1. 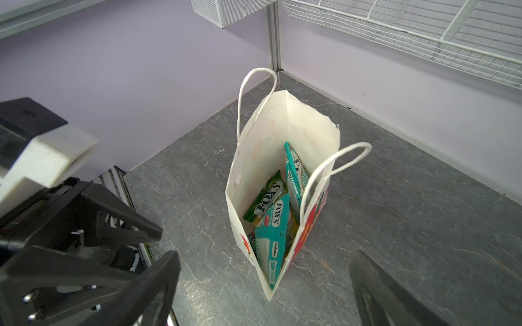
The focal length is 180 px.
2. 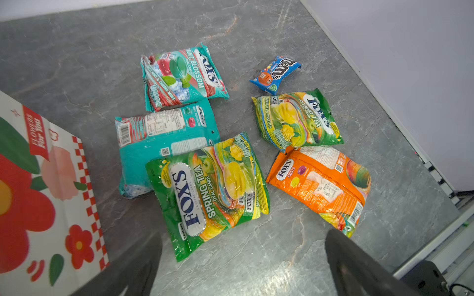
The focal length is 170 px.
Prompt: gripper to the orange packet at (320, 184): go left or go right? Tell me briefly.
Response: The orange packet at (320, 184)? right.

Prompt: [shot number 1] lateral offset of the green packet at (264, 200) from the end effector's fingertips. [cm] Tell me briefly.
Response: About 0.5 centimetres right.

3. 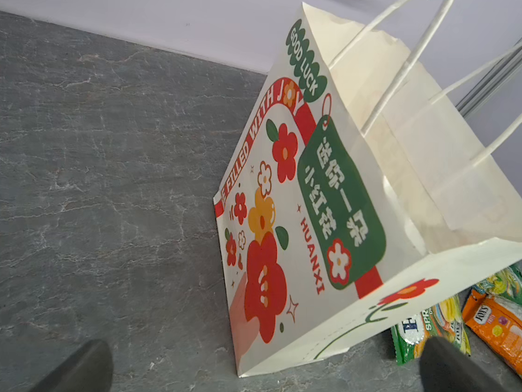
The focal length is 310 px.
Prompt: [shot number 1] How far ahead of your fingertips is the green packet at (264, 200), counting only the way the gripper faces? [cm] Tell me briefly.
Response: Approx. 26.8 centimetres.

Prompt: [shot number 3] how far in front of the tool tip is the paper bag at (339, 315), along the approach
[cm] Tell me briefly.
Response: 7.6 centimetres from the fingertips.

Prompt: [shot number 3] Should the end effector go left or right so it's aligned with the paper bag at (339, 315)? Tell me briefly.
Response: Hmm, right.

